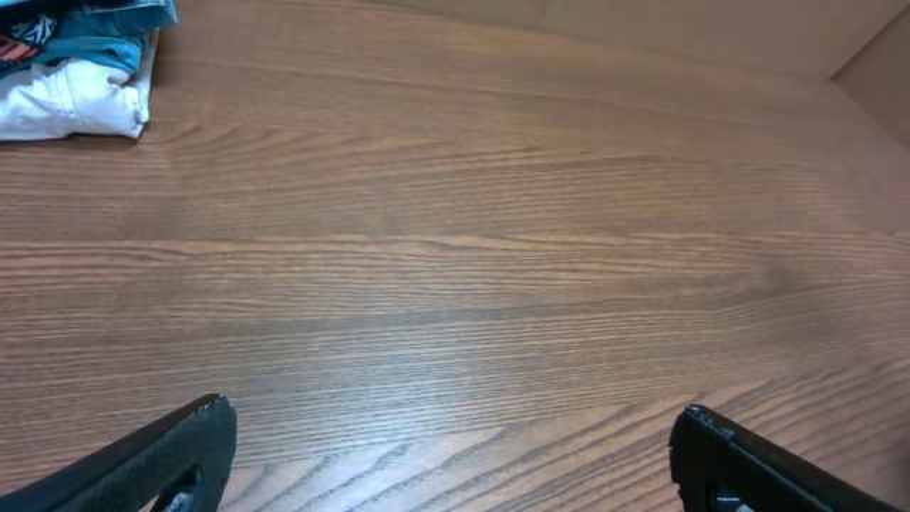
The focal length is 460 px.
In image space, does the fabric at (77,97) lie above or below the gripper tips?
Above.
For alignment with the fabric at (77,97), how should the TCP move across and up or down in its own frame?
Left 26.5 centimetres and up 3.2 centimetres.
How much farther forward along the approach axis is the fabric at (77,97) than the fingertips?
26.5 centimetres.
